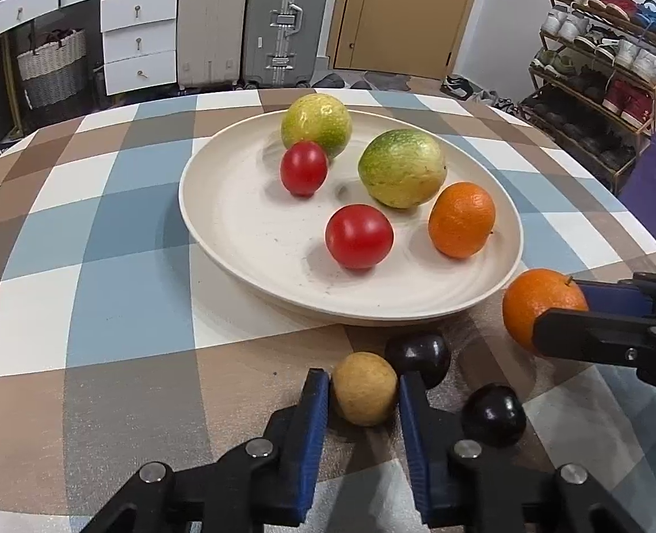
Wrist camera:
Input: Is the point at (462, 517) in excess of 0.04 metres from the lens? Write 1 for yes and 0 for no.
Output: 1
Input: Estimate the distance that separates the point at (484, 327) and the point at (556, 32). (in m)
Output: 1.865
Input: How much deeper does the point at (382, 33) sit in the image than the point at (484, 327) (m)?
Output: 1.787
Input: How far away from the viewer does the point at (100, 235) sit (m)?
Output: 0.200
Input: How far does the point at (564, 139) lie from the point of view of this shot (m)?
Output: 1.380
